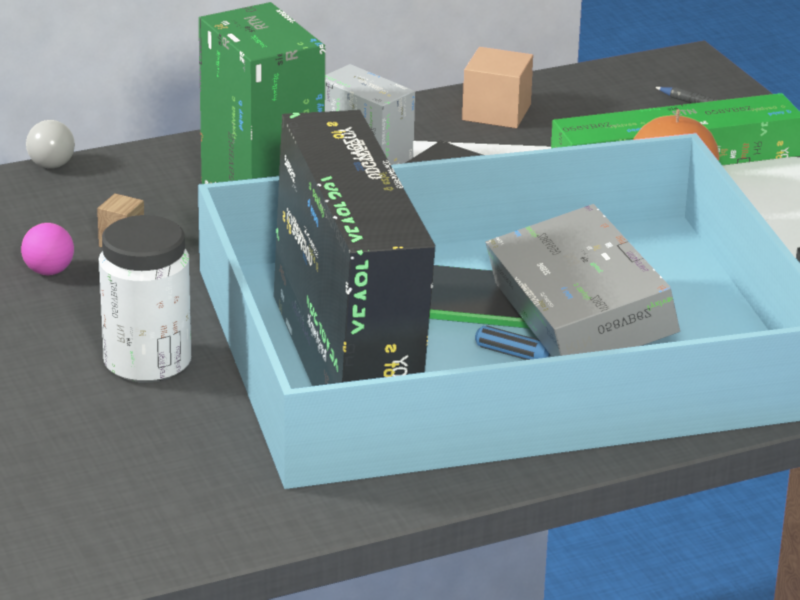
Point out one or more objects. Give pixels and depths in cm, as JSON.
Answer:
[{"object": "box", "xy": [253, 88], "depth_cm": 190.4}]

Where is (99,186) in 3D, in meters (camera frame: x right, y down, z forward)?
(-0.245, -0.093, 2.055)

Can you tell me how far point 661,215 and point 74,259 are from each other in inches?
18.41

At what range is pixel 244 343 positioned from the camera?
1.778 metres

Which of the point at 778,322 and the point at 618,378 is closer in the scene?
the point at 618,378

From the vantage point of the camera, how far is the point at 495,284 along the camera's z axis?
1.907 meters

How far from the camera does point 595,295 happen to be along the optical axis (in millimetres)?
1774

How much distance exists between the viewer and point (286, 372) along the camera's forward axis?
5.933 feet

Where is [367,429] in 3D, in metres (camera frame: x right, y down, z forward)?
(-0.022, 0.087, 1.681)

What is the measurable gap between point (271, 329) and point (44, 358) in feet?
0.550

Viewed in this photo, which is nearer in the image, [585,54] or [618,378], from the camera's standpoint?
[618,378]

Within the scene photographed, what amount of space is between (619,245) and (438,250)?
187 mm

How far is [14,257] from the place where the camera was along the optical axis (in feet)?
6.403

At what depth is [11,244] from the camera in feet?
6.460

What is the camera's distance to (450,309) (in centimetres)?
187.3

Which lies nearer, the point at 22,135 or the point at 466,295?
the point at 466,295

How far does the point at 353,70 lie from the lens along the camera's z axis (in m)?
2.060

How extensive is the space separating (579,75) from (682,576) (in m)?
1.032
